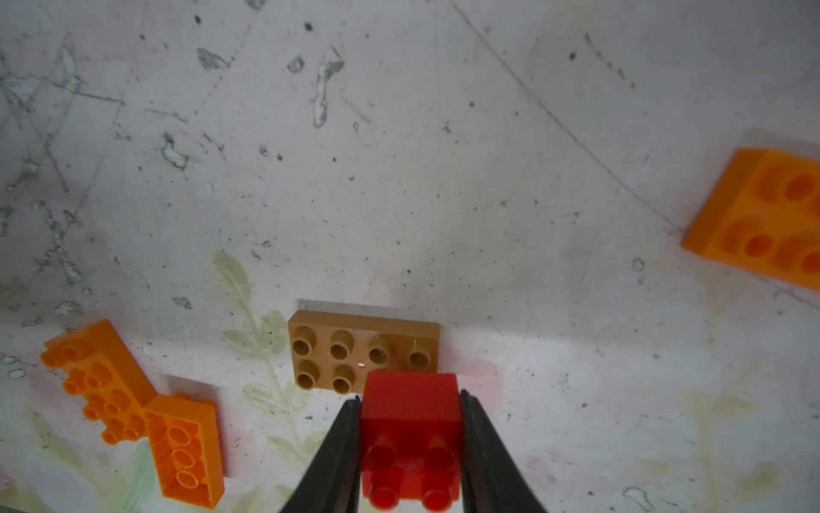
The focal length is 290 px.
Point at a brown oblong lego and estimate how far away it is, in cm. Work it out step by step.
Position in the image: (343, 346)
Edge pixels: (291, 348), (437, 362)
Span in pixels = √((437 − 291)² + (362 − 348)²) = 147 px
Actual span ≈ 6.1 cm
Depth = focal length × actual span ÷ span in pixels = 290 × 6.1 ÷ 147 = 12.0 cm
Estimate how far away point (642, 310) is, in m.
0.108
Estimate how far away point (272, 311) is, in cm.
13.1
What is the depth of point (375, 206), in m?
0.109
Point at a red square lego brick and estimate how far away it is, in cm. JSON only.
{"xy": [411, 421], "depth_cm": 8.4}
